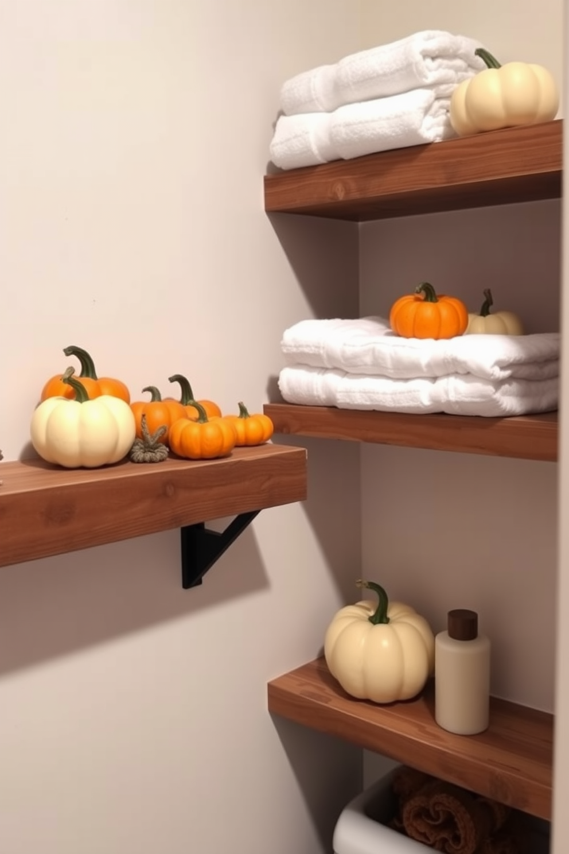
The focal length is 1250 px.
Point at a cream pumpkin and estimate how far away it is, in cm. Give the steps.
Position in the image: (380, 649)
Opposite edges: (339, 610), (422, 687)
Apparent span = √((422 - 339)² + (687 - 610)²) = 113 px
True span ≈ 16.1 cm
Distance from the camera = focal length × true span / apparent span = 1250 × 16.1 / 113 = 178.1 cm
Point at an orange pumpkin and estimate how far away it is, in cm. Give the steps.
Position in the image: (86, 381)
Opposite edges: (49, 379), (126, 387)
Apparent span = √((126 - 49)² + (387 - 379)²) = 77 px
True span ≈ 9.4 cm
Distance from the camera = focal length × true span / apparent span = 1250 × 9.4 / 77 = 152.6 cm
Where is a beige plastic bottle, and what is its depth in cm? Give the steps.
Position in the image: (462, 675)
Opposite edges: (462, 608), (462, 734)
Apparent span = 734 - 608 = 126 px
True span ≈ 17.3 cm
Distance from the camera = focal length × true span / apparent span = 1250 × 17.3 / 126 = 171.6 cm
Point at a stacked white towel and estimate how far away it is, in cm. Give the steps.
Position in the image: (417, 371)
Opposite edges: (287, 363), (558, 378)
Apparent span = √((558 - 287)² + (378 - 363)²) = 271 px
True span ≈ 35.0 cm
Distance from the camera = focal length × true span / apparent span = 1250 × 35.0 / 271 = 161.4 cm
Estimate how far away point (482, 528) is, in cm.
185.2
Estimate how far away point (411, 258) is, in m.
1.898
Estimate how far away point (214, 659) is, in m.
1.759
